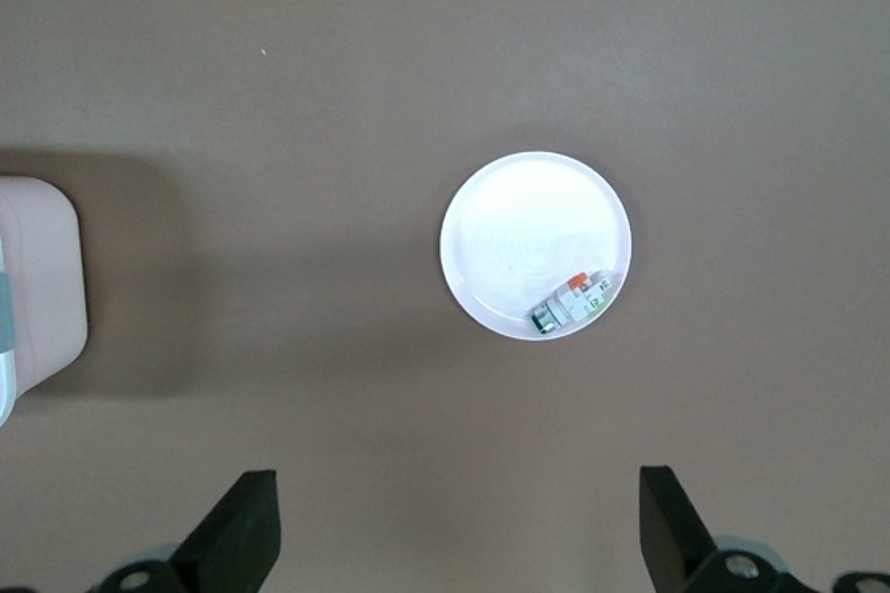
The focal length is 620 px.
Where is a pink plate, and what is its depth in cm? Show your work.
Location: (519, 232)
Edges: (440, 245), (632, 245)
Apparent span = 632 - 440 = 192 px
Real span ≈ 18.6 cm
Depth = focal length × real span / apparent span = 620 × 18.6 / 192 = 60.1 cm
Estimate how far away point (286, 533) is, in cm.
66.8
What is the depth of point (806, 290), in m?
0.613
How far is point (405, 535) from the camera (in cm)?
66.6
